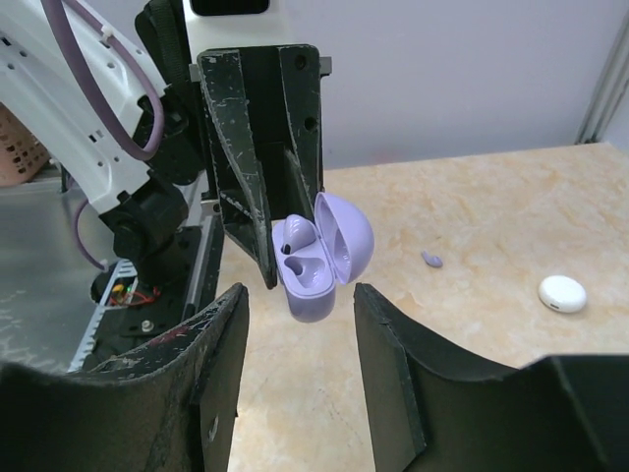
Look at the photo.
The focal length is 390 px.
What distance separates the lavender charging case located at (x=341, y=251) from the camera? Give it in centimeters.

Around 15.2 cm.

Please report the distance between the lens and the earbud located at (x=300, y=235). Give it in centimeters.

Roughly 16.4 cm.

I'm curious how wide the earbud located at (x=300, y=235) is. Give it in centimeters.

Probably around 1.4 cm.

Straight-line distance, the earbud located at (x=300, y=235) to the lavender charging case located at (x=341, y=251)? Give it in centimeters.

2.2 cm or so.

